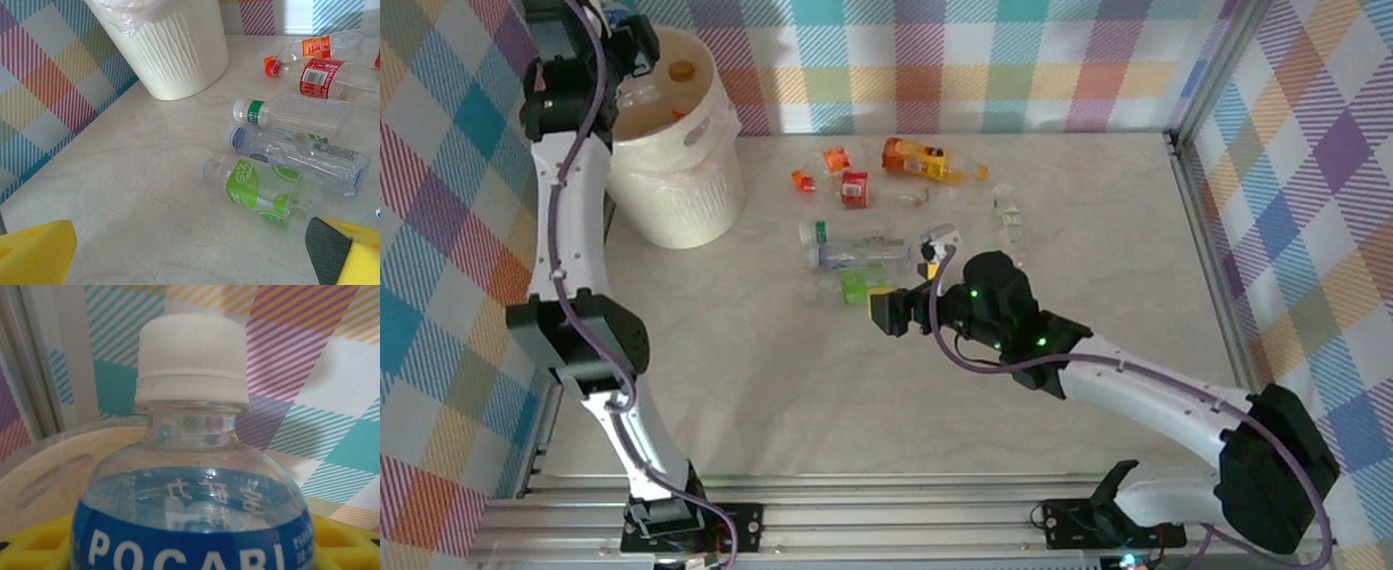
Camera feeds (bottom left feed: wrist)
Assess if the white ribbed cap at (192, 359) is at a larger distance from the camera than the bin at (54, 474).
no
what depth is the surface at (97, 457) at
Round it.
28 cm
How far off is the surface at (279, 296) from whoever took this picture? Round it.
22 cm
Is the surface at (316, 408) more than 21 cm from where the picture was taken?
yes
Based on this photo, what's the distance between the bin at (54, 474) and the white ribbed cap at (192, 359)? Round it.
23 cm
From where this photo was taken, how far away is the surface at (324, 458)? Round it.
35 cm
